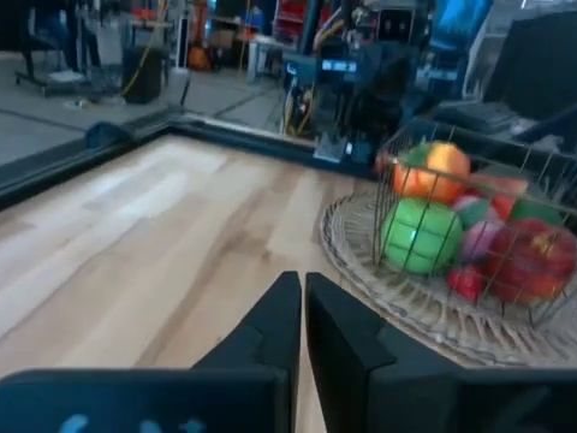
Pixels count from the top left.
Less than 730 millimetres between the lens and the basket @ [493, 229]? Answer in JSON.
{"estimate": true}
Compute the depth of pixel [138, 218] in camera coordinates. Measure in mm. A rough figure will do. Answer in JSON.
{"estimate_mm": 407}
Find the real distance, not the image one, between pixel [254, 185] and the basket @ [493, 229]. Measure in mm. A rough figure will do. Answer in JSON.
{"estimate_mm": 297}
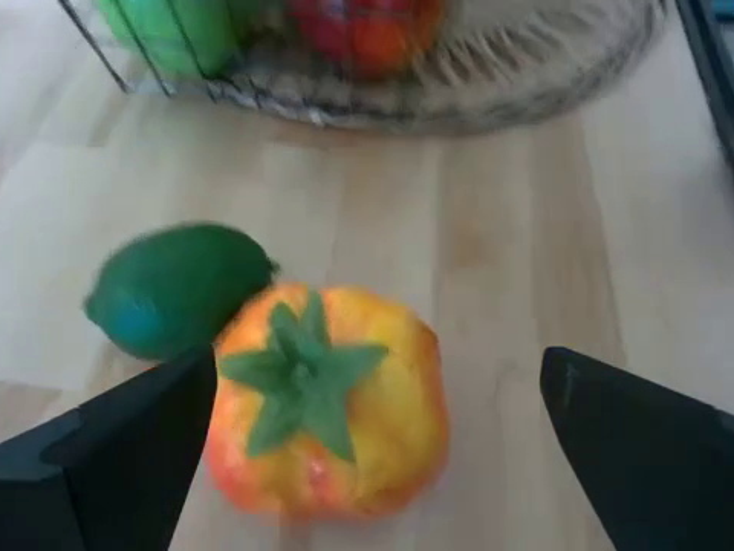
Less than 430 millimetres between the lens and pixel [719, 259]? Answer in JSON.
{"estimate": true}
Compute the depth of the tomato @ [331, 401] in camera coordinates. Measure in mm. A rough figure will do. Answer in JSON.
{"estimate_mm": 127}
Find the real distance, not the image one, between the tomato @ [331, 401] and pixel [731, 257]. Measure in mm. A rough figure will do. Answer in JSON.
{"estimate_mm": 198}
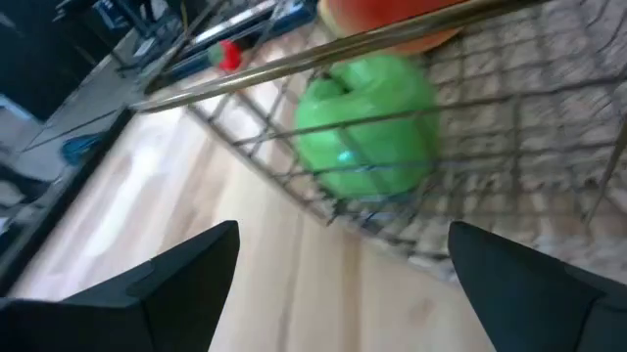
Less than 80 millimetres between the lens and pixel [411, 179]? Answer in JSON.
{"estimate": false}
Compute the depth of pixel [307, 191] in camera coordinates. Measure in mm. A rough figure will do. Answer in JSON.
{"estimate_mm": 238}
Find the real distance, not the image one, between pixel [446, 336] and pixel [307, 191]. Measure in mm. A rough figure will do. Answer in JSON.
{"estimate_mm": 132}
